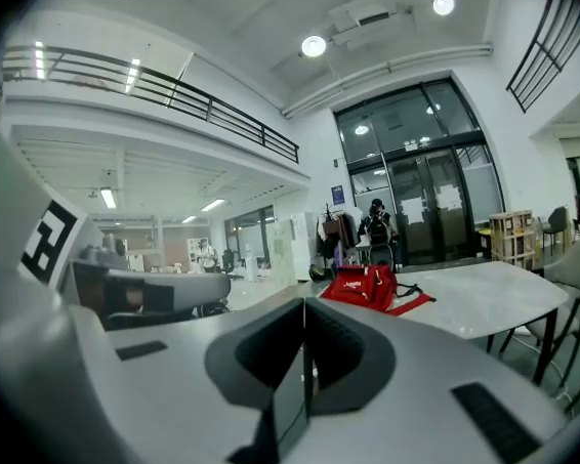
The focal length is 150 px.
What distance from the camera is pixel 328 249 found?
123.60 inches

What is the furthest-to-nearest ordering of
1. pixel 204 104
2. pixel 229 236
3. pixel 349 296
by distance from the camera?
pixel 229 236
pixel 204 104
pixel 349 296

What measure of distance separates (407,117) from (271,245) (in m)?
4.87

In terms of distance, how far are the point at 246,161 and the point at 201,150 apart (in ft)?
2.49

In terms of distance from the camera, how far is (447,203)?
2.27 meters

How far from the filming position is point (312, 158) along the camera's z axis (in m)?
3.83

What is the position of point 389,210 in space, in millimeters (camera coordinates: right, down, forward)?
(2260, -472, 3072)

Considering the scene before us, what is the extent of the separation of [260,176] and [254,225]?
2833mm

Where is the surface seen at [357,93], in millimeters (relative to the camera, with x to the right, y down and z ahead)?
(1658, -3555, 2882)

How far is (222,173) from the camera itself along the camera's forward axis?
3.00 m

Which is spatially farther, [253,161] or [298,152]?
[298,152]

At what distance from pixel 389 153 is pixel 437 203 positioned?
155.3 cm

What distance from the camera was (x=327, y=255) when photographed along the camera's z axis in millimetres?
3158

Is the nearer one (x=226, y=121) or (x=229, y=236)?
(x=226, y=121)

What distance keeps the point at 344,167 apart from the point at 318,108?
81.06 inches

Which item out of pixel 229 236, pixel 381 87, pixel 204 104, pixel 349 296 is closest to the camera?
pixel 349 296

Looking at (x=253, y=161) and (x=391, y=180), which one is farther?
(x=391, y=180)

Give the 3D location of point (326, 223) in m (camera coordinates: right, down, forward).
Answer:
(0.752, -0.167, 3.135)

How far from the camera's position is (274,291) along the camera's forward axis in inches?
144.54

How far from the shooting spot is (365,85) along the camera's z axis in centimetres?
272.1

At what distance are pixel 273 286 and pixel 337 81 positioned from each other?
554.3 centimetres

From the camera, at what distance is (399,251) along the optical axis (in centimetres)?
299.7

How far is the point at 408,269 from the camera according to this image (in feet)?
8.76
